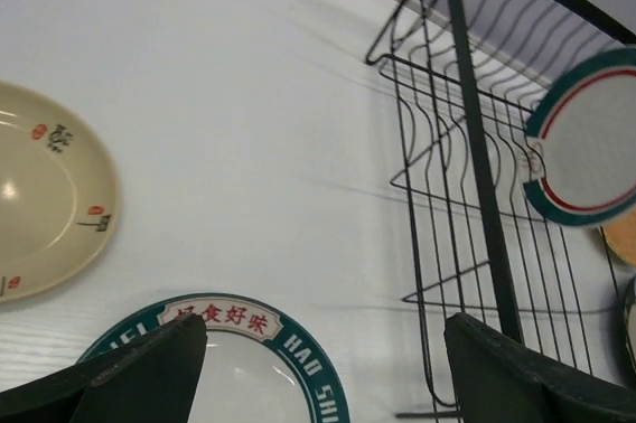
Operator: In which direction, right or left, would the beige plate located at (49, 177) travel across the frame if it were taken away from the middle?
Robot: left
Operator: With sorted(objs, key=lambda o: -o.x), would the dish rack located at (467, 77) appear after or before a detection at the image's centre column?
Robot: before
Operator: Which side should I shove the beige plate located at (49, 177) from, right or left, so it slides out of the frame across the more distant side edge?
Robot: left
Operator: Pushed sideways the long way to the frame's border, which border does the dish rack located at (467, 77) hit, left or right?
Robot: left
